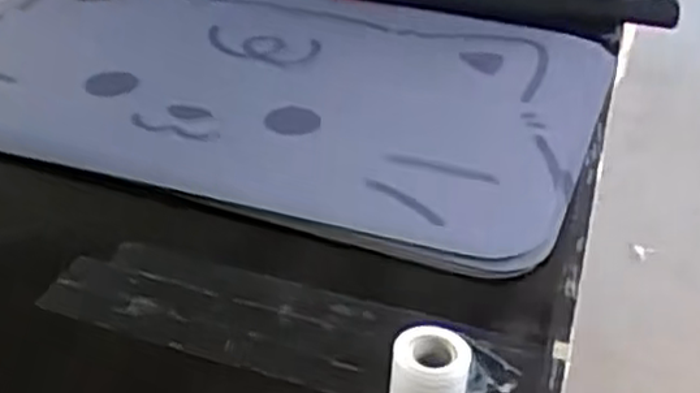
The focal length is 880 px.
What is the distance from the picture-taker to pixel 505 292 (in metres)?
0.874

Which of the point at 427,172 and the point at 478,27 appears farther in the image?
the point at 478,27

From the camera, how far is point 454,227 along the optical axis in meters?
0.907

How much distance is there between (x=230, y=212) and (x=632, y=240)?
1.878 metres

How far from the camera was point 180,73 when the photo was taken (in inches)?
54.02

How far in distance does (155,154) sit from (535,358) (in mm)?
523

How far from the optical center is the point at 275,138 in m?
1.045

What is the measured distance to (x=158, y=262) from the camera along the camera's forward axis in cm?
86.0

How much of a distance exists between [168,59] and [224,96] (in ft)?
0.761

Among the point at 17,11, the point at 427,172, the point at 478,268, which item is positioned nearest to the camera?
the point at 478,268

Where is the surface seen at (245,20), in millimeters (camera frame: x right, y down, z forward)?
(-165, -278, 1387)

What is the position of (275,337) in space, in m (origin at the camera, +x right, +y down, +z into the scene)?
(-0.066, 0.124, 0.773)

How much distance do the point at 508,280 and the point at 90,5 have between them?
0.885 m

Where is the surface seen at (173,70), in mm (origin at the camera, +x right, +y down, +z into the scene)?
(-277, -197, 1376)

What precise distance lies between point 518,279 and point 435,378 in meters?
0.238

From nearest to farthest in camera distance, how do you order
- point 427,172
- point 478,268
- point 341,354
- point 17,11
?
point 341,354
point 478,268
point 427,172
point 17,11

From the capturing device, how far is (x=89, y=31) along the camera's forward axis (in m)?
1.399

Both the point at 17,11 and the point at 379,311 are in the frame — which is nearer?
the point at 379,311

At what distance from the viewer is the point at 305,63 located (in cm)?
125.6

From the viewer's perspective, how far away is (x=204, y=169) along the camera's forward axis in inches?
38.93

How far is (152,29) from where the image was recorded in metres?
1.407

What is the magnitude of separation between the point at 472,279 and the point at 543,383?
0.159 metres
